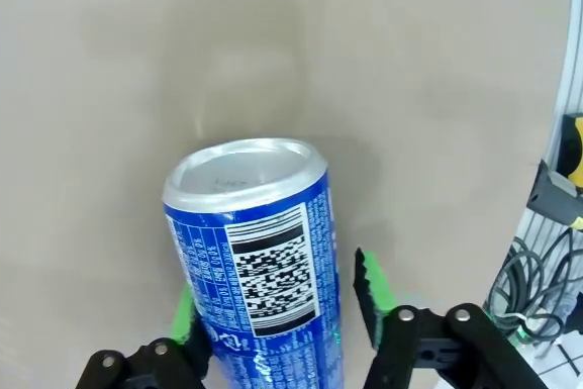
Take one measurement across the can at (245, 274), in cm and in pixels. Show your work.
Actual span ≈ 4.5 cm
Opposite edges: (188, 281), (336, 264)
Span in the image = √((336 - 188)² + (281 - 264)²) = 149 px
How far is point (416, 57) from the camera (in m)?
0.142
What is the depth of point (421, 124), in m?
0.152
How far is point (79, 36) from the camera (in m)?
0.116
